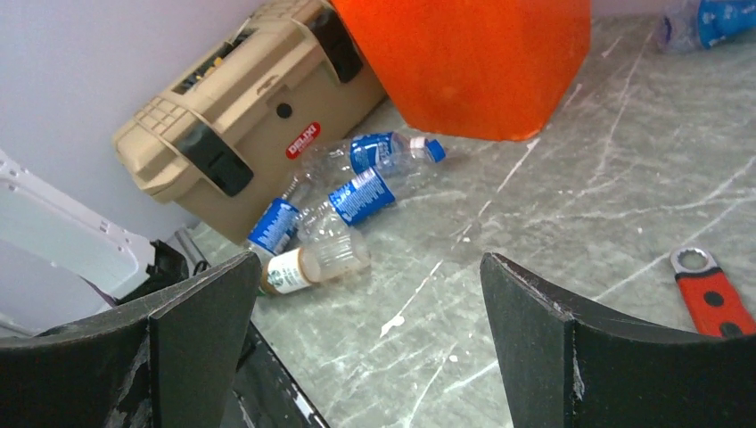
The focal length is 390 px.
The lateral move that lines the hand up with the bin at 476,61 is 11.1 cm right.
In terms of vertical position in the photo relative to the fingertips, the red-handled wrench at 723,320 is further down.
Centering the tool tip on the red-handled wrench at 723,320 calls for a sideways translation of 26.9 cm right.
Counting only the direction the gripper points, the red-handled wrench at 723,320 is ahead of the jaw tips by 4.7 cm.
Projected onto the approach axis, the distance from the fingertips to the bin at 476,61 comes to 34.0 cm.
